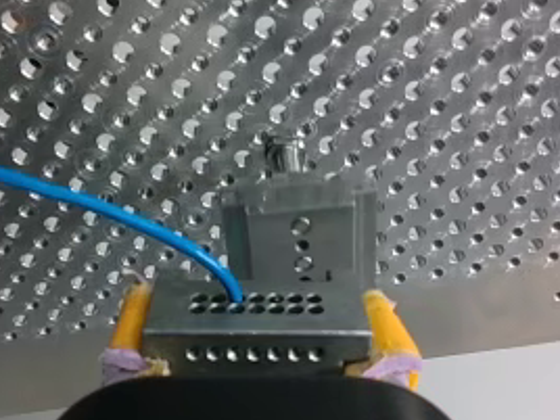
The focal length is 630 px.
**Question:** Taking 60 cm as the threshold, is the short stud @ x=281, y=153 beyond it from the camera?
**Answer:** No.

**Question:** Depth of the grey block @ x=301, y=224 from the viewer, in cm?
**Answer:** 18

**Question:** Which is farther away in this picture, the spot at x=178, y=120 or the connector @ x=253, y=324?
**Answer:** spot at x=178, y=120

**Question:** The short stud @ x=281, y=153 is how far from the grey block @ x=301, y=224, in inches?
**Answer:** 4

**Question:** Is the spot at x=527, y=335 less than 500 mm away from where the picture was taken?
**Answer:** Yes.

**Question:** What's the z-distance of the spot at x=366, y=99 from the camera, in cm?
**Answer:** 28

